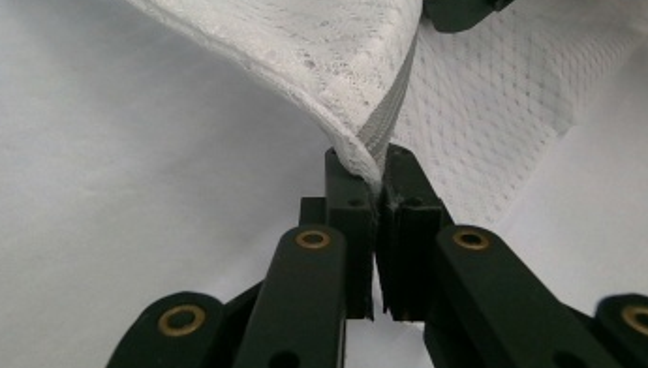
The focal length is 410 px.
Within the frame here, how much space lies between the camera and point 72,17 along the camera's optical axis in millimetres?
119

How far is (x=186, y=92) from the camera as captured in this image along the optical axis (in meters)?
0.126

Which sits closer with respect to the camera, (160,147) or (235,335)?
(235,335)

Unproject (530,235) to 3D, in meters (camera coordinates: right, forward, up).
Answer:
(0.082, 0.161, -0.020)

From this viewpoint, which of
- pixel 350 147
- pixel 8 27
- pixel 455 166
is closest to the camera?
pixel 350 147

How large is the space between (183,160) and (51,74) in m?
0.043

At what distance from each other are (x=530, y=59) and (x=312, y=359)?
17.9cm

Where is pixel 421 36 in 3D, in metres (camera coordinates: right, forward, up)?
(0.039, 0.161, 0.059)

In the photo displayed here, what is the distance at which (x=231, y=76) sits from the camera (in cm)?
13.2

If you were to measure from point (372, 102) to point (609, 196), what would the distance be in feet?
0.489

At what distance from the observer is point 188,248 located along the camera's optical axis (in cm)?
11.6

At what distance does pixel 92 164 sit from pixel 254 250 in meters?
0.051

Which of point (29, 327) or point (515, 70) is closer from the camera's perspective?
point (29, 327)

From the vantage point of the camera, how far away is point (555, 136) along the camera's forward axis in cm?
18.0

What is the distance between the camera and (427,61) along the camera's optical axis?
160 millimetres

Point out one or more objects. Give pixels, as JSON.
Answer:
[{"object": "mesh bag", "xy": [322, 30]}]

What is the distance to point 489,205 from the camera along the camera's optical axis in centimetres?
15.6

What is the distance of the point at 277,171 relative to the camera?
13.0 centimetres
